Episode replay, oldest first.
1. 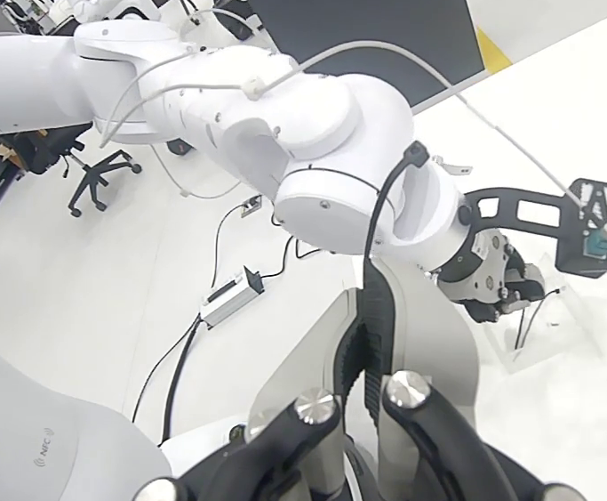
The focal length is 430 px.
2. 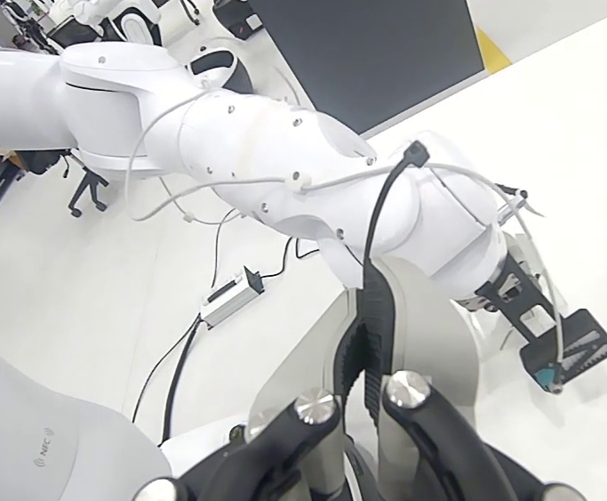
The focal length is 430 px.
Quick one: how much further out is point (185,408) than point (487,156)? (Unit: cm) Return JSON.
{"estimate_cm": 101.9}
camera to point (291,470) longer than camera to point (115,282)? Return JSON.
{"estimate": false}
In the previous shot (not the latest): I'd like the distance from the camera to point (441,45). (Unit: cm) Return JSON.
{"estimate_cm": 182.6}
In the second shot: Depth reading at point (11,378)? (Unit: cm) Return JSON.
{"estimate_cm": 44.2}
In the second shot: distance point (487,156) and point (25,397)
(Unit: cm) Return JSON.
{"estimate_cm": 64.6}
